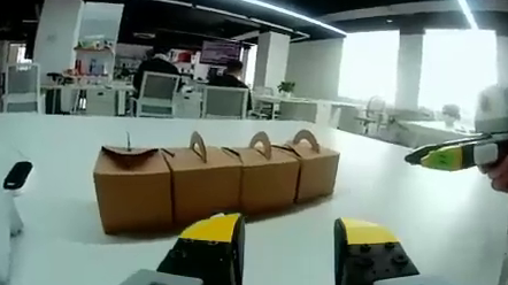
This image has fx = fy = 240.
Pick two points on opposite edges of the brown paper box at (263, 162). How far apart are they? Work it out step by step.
Real size ~ 12.8 cm
Edges: (256, 134), (276, 210)
Size in pixels = sqrt((276 - 256)**2 + (210 - 134)**2) = 79 px
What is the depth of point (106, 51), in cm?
297.2
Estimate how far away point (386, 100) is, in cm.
457.3
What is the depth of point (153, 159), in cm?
28.0
